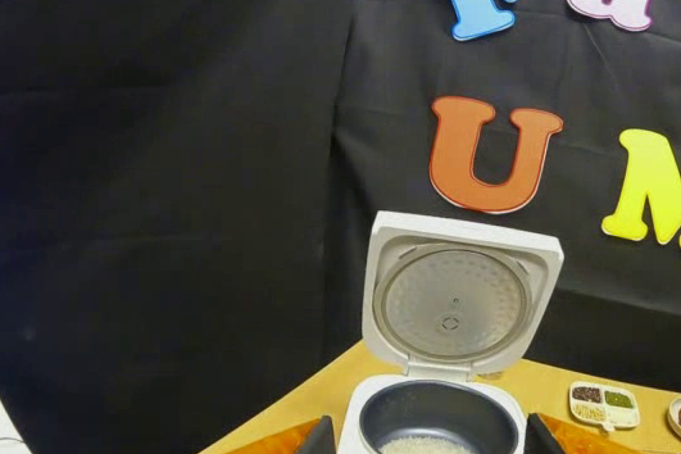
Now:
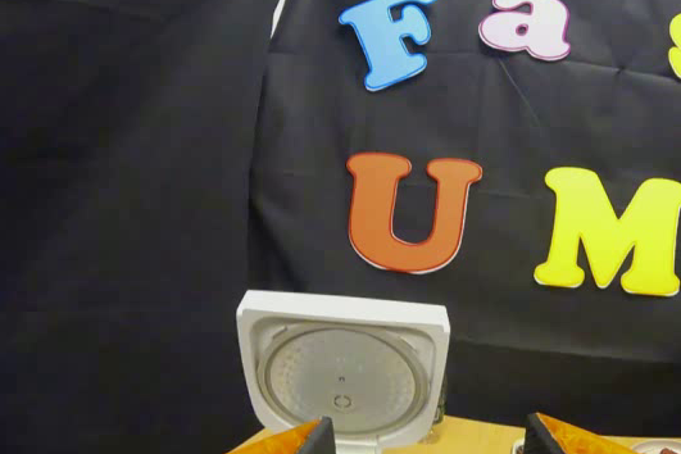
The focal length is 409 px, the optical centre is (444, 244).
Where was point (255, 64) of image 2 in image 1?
[343, 7]
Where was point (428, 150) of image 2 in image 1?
[512, 100]
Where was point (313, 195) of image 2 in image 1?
[397, 133]
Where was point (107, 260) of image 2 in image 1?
[188, 188]
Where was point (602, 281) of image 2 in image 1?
[662, 238]
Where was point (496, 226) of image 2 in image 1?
[571, 176]
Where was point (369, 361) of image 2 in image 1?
[485, 284]
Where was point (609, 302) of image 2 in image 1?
[667, 259]
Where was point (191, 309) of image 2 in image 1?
[266, 240]
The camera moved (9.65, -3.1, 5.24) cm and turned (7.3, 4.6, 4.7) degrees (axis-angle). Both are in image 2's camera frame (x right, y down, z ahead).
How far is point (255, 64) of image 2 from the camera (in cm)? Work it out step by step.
Match in image 1: (343, 7)
Lens distortion: too large to triangulate
Estimated depth ≈ 87.7 cm
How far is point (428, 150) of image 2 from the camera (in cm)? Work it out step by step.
Match in image 1: (512, 100)
Lens distortion: too large to triangulate
Estimated depth ≈ 90.4 cm
